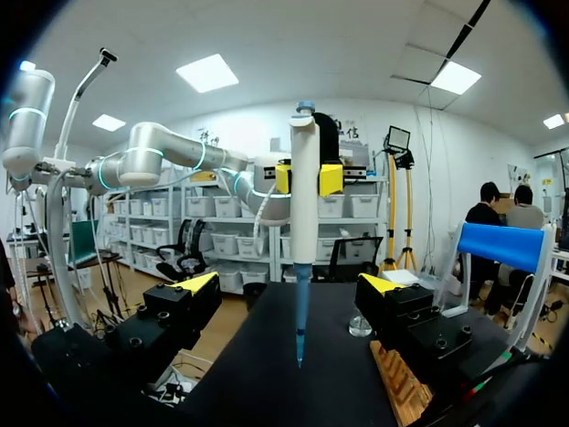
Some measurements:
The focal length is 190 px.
Input: How far is pixel x=323, y=111 from where the picture was taken? Report lengths in m. No need to be exact.
Output: 2.3
Input: Looking at this photo, what's the depth of pixel x=236, y=76? Report lengths in m. No need to be exact.
Output: 1.8
Input: Depth of pixel x=342, y=95 minus depth of pixel x=309, y=243? Report lengths in m. No need to be exact.
Output: 2.1
Input: I want to know how far pixel x=138, y=240 is from the camera. Report lengths in m. No need to be exact.
Output: 2.4
Input: checking depth order, pixel x=231, y=335 or pixel x=216, y=199 nearer the camera?
Output: pixel x=231, y=335
